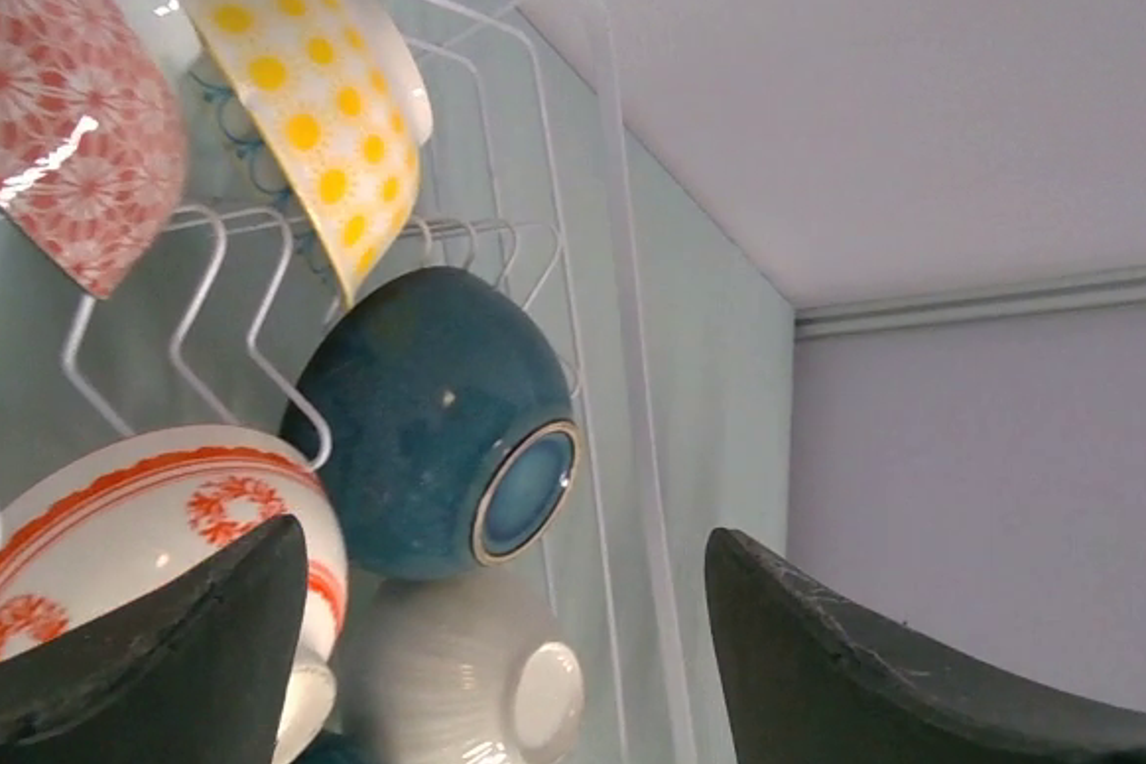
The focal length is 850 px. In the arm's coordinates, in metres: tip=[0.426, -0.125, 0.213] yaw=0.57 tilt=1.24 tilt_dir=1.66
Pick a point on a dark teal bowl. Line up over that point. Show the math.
Dark teal bowl: at (434, 442)
Going straight down, the gripper lands at: (1, 543)
Gap right in the image ≈ 0.086 m
Gap up in the image ≈ 0.033 m
Image right, in the arm's axes = (cos(yaw), sin(yaw)) = (cos(0.57), sin(0.57)) = (0.842, 0.540)
Image up, in the arm's axes = (-sin(yaw), cos(yaw)) = (-0.540, 0.842)
Move = gap right × image right + gap up × image up = 0.086 × (0.842, 0.540) + 0.033 × (-0.540, 0.842) = (0.055, 0.074) m
Goal = tip + move = (0.426, -0.125) + (0.055, 0.074) = (0.481, -0.051) m
Distance to move = √(0.055² + 0.074²) = 0.092 m
Lined up before the move (within 0.02 m)? 0.092 ≥ 0.02, so no
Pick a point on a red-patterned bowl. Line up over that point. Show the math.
Red-patterned bowl: at (50, 107)
Going straight down, the gripper lands at: (1, 543)
Gap right in the image ≈ -0.050 m (measured in the arm's xy plane; from this camera angle, the point appears right of the landing spot)
Gap up in the image ≈ 0.083 m
Image right, in the arm's axes = (cos(yaw), sin(yaw)) = (cos(0.57), sin(0.57)) = (0.842, 0.540)
Image up, in the arm's axes = (-sin(yaw), cos(yaw)) = (-0.540, 0.842)
Move = gap right × image right + gap up × image up = -0.050 × (0.842, 0.540) + 0.083 × (-0.540, 0.842) = (-0.087, 0.043) m
Goal = tip + move = (0.426, -0.125) + (-0.087, 0.043) = (0.339, -0.082) m
Distance to move = √((-0.087)² + 0.043²) = 0.097 m
Lined up before the move (within 0.02 m)? 0.097 ≥ 0.02, so no
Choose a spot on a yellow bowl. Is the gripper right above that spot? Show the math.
Yellow bowl: at (316, 87)
Going straight down, the gripper lands at: (1, 543)
Gap right in the image ≈ 0.018 m
Gap up in the image ≈ 0.119 m
Image right, in the arm's axes = (cos(yaw), sin(yaw)) = (cos(0.57), sin(0.57)) = (0.842, 0.540)
Image up, in the arm's axes = (-sin(yaw), cos(yaw)) = (-0.540, 0.842)
Move = gap right × image right + gap up × image up = 0.018 × (0.842, 0.540) + 0.119 × (-0.540, 0.842) = (-0.049, 0.110) m
Goal = tip + move = (0.426, -0.125) + (-0.049, 0.110) = (0.377, -0.015) m
Distance to move = √((-0.049)² + 0.110²) = 0.120 m
Lined up (within 0.02 m)? 0.120 ≥ 0.02, so no
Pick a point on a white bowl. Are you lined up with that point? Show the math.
White bowl: at (463, 688)
Going straight down, the gripper lands at: (1, 543)
Gap right in the image ≈ 0.143 m
Gap up in the image ≈ -0.057 m
Image right, in the arm's axes = (cos(yaw), sin(yaw)) = (cos(0.57), sin(0.57)) = (0.842, 0.540)
Image up, in the arm's axes = (-sin(yaw), cos(yaw)) = (-0.540, 0.842)
Move = gap right × image right + gap up × image up = 0.143 × (0.842, 0.540) + (-0.057) × (-0.540, 0.842) = (0.151, 0.029) m
Goal = tip + move = (0.426, -0.125) + (0.151, 0.029) = (0.577, -0.096) m
Distance to move = √(0.151² + 0.029²) = 0.154 m
Lined up (within 0.02 m)? 0.154 ≥ 0.02, so no
